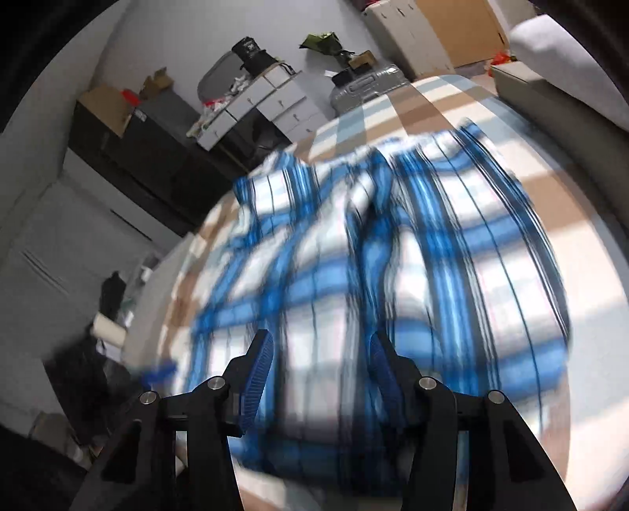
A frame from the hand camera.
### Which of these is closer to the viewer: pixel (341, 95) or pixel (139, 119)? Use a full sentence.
In the comparison between pixel (341, 95) and pixel (139, 119), the closer to the camera is pixel (341, 95).

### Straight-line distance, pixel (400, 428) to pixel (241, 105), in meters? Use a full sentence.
A straight line from pixel (400, 428) to pixel (241, 105) would be 1.78 m long.

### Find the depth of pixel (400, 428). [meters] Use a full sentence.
The range from the camera to pixel (400, 428) is 0.07 m.

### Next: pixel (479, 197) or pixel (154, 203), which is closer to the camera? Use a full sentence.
Pixel (479, 197) and pixel (154, 203) differ in depth, and the closer of them is pixel (479, 197).

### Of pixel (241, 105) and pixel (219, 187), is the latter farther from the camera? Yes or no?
yes

